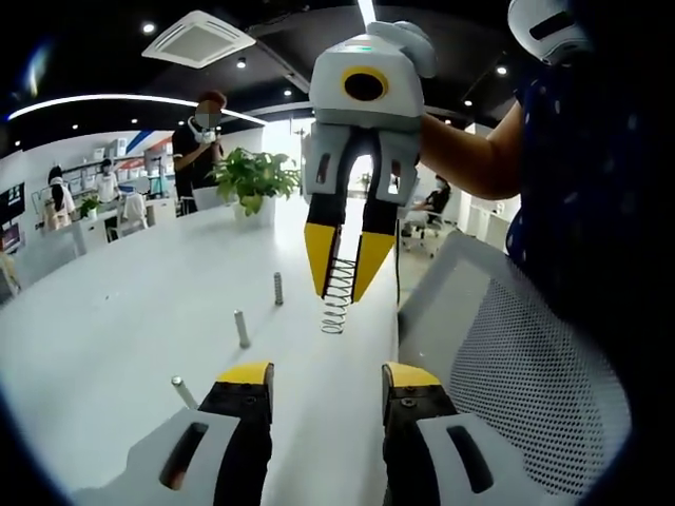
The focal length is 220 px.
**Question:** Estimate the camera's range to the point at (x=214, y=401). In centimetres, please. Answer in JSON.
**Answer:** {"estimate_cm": 6.4}

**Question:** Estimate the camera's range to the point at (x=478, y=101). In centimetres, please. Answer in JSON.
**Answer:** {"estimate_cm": 288.0}

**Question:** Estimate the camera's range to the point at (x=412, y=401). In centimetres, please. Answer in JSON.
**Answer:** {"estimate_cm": 7.1}

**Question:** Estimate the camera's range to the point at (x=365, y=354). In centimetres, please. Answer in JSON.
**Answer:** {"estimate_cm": 27.9}

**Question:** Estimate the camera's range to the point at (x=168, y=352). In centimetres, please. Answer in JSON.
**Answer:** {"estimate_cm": 23.0}

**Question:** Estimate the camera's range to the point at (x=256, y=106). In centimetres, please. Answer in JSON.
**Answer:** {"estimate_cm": 403.8}

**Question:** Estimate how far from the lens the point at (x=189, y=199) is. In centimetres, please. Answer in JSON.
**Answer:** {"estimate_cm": 125.9}

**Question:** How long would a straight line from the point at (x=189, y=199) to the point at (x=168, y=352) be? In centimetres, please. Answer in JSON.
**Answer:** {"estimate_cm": 139.0}

